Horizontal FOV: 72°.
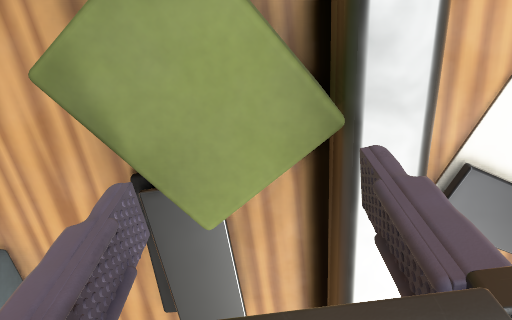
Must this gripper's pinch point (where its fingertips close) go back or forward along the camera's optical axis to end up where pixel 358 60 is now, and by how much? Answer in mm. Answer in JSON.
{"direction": "forward", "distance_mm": 19}

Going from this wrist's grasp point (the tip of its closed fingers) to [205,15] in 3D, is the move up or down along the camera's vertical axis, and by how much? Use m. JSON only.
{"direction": "up", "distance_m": 0.071}

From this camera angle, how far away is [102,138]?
160 mm

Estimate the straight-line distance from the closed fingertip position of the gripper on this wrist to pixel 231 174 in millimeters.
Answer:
19

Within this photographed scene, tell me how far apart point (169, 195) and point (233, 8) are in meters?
0.090

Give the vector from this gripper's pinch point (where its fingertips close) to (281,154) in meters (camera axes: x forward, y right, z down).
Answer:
(0.011, 0.015, -0.017)

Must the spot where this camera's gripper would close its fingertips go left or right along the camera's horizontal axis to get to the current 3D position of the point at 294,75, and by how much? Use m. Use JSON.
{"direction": "right", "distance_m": 0.019}

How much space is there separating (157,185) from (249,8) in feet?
0.296

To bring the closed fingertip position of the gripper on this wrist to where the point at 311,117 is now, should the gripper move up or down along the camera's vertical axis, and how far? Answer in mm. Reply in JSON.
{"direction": "up", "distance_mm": 33}

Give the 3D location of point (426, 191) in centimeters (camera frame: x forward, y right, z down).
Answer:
(10.7, 5.1, 0.9)

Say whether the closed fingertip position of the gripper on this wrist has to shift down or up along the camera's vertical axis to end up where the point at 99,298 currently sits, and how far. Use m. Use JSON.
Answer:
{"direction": "down", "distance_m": 0.029}

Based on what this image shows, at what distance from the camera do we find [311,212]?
0.266 meters

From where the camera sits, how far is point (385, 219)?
121 millimetres

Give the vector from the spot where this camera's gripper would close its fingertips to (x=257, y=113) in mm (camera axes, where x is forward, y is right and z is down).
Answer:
(3, 4, -35)

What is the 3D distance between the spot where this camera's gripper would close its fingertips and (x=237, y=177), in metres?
0.018

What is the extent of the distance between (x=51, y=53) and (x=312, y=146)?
0.117 m

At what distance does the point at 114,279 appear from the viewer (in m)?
0.123

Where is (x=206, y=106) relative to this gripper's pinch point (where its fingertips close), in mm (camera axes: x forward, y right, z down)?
(1, -18, -38)

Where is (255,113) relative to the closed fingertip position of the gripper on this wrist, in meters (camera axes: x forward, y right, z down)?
(0.003, 0.003, -0.035)

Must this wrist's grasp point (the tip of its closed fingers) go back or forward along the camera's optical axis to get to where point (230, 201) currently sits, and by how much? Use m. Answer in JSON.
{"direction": "forward", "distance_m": 0.022}
